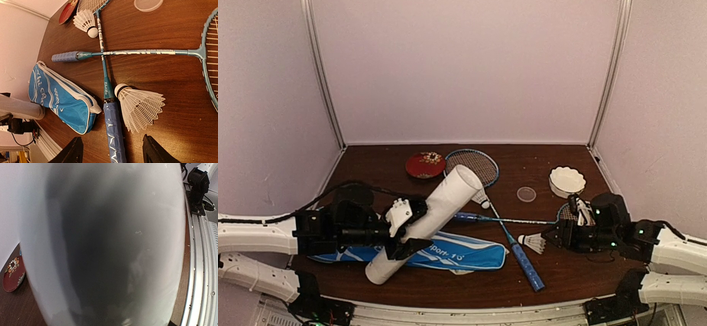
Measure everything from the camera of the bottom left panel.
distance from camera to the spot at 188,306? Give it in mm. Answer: 197 mm.
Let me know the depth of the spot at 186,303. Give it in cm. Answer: 20.1 cm.
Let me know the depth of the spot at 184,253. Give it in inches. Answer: 10.9 in.
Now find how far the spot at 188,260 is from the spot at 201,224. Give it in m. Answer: 0.177 m.
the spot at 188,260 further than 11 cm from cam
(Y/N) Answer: Y.
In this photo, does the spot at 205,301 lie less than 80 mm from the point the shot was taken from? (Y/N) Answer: N.
